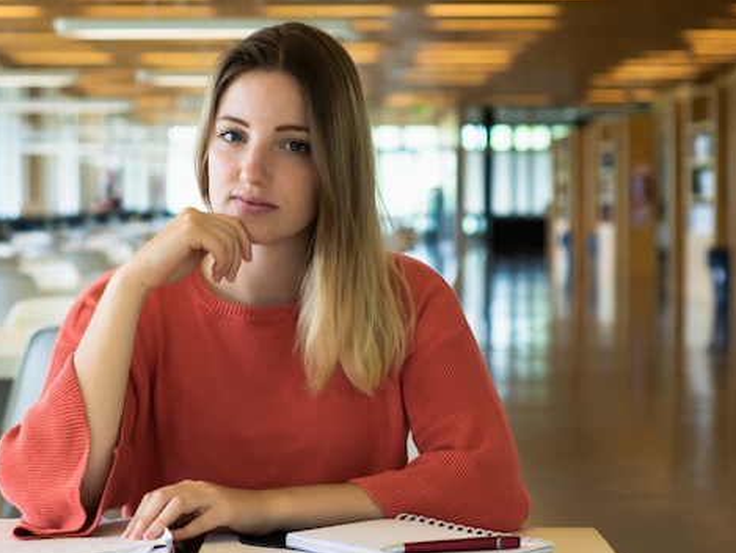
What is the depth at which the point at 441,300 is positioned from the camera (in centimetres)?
196

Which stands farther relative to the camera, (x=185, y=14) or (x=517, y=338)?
(x=185, y=14)

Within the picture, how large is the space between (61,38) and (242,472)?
17062 millimetres

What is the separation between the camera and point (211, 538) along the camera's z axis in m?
1.67

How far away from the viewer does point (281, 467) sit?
6.18 feet

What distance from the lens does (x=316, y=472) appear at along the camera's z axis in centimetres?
189

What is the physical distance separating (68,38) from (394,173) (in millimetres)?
19548

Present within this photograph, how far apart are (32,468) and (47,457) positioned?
0.07 feet

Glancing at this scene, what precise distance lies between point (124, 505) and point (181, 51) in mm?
18342

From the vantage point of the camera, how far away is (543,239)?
118 feet

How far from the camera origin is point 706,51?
19036 mm

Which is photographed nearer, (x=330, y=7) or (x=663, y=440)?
(x=663, y=440)

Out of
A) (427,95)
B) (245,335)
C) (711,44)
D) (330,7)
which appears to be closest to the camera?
(245,335)

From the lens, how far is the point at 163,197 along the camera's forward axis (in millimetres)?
36194

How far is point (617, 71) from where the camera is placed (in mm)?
22400

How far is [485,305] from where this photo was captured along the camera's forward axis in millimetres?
15766

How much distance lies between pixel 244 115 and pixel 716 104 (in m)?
16.4

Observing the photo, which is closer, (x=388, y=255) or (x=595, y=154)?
(x=388, y=255)

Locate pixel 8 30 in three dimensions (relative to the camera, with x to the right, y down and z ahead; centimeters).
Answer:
(-408, -279, 1742)

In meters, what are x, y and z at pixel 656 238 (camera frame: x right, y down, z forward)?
(4.10, -0.55, 22.02)

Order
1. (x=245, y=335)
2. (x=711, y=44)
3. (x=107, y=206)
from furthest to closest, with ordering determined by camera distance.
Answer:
1. (x=107, y=206)
2. (x=711, y=44)
3. (x=245, y=335)

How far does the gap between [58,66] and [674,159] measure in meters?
8.88

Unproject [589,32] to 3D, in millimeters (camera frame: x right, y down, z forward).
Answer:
(2459, -2713, 17229)
